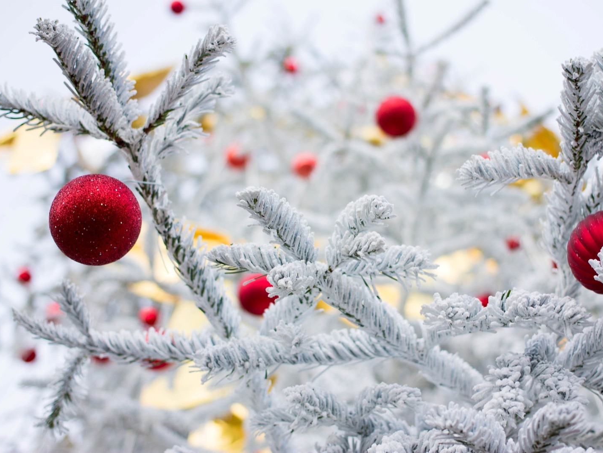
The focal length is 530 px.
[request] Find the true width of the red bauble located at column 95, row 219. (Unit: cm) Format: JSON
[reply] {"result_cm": 7.0}
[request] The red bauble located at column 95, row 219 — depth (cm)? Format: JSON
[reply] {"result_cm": 40.4}
